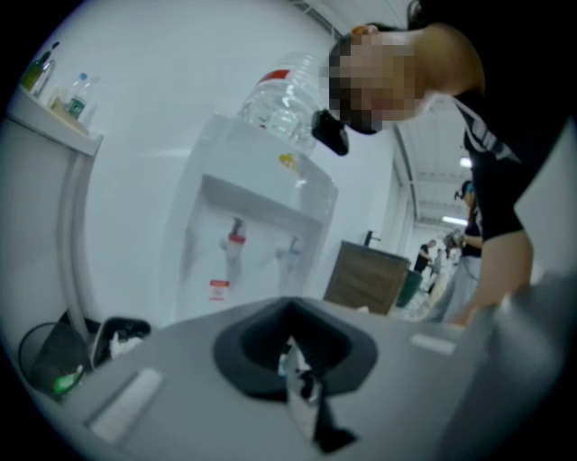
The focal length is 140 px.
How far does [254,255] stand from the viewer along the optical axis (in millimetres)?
247

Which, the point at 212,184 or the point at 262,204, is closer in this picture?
the point at 212,184

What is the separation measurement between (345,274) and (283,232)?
2.644 ft

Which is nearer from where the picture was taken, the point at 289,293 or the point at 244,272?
the point at 244,272

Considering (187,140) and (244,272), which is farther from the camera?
(187,140)

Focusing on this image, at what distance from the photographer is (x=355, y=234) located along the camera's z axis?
3.637 ft

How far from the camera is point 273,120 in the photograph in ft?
0.808

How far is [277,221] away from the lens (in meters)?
0.253

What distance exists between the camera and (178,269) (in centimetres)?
15.3

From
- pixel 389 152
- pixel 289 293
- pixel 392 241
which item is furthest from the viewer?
pixel 392 241

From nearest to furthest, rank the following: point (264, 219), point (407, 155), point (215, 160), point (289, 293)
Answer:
point (215, 160) → point (264, 219) → point (289, 293) → point (407, 155)

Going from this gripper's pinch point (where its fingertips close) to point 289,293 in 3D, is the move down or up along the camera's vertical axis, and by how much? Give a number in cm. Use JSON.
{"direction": "down", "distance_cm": 10.5}

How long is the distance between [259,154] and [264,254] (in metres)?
0.176

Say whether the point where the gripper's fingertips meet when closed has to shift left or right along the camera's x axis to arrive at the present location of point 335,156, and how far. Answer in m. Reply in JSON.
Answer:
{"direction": "right", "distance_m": 0.289}

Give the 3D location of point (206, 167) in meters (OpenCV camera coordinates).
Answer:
(-0.106, -0.080, 0.148)

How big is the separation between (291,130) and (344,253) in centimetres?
87.2

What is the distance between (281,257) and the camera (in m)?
0.284

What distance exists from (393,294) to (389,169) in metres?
1.673

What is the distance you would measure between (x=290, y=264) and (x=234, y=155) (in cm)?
23.9

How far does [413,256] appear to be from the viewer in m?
4.055

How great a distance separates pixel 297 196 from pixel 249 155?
104 millimetres

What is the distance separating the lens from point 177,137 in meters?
0.327

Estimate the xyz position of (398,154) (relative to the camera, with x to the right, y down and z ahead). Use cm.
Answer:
(192.2, -134.8, 185.2)

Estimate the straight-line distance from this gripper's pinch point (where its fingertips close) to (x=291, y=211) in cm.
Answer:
15.6

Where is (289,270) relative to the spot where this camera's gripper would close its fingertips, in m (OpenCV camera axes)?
(-0.008, 0.041, 0.196)

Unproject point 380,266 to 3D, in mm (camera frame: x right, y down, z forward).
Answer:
(548, 220, 724)

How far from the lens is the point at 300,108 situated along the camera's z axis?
255mm
